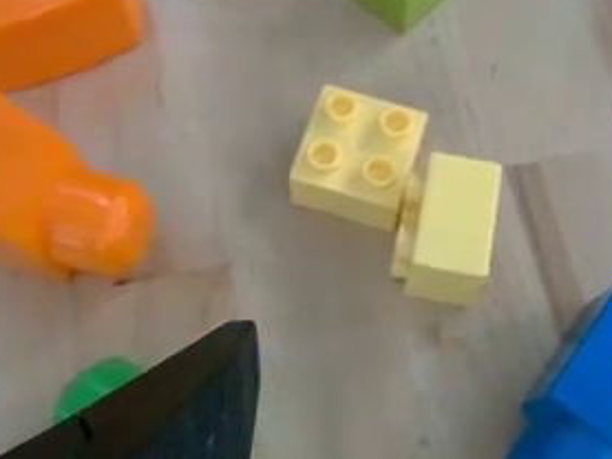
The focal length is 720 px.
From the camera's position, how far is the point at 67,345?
20.6cm

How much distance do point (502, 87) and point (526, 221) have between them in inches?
1.86

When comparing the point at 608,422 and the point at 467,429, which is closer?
the point at 608,422

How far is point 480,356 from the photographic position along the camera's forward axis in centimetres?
19.9

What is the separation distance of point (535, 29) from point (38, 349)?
7.21 inches

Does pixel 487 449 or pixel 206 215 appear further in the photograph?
pixel 206 215

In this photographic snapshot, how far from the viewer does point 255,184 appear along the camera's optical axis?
221 millimetres

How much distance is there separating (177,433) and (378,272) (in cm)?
13.8

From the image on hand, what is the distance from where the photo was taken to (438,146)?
0.730 ft

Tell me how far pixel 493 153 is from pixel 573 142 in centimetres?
2.6

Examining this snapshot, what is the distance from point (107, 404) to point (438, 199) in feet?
0.390

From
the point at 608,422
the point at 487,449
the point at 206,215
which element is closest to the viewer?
the point at 608,422

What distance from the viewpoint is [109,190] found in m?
0.194

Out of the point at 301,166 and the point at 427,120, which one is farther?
the point at 427,120

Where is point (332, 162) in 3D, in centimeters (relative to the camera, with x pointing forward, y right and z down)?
(19.9, 0.8, -1.9)

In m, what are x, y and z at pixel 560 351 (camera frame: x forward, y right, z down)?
(0.190, 0.070, 0.034)

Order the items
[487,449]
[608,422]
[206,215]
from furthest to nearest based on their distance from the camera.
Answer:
[206,215] > [487,449] > [608,422]

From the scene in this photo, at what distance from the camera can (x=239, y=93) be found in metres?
0.232

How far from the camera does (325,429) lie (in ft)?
0.638

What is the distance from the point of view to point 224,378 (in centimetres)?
8.9

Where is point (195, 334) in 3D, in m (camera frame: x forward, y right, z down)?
(0.205, -0.030, 0.029)

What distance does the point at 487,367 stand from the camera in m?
0.198

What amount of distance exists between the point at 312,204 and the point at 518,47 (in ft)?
0.293
